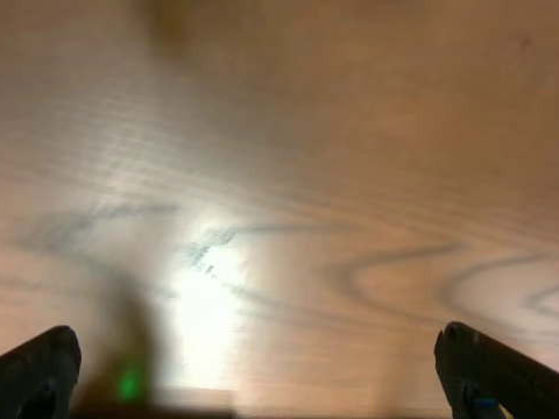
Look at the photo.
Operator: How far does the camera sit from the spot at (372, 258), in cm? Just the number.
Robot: 29.5
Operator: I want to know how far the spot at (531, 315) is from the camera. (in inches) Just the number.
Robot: 14.3
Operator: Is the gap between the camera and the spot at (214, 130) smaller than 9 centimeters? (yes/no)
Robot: no
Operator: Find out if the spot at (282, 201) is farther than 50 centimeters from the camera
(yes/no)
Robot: no
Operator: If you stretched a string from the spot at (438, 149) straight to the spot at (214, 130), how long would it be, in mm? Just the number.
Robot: 155
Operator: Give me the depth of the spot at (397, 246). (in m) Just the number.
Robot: 0.295
